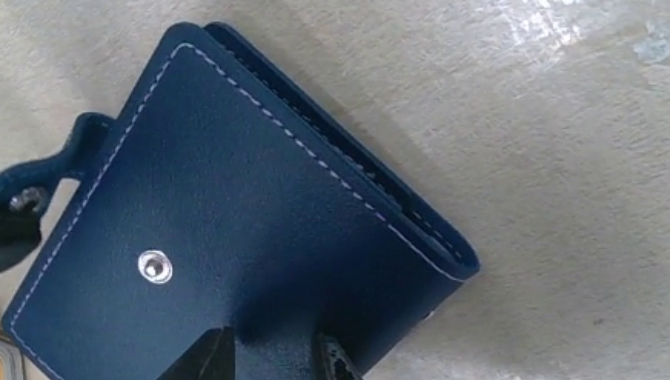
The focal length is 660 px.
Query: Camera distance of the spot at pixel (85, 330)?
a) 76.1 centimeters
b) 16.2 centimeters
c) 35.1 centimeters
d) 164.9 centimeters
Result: b
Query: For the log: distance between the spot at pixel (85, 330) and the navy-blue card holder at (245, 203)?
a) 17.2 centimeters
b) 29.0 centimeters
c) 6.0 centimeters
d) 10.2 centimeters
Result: c
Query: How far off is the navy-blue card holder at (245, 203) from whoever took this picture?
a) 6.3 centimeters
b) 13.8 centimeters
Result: b
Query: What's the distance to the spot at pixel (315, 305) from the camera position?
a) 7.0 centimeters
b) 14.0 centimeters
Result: b
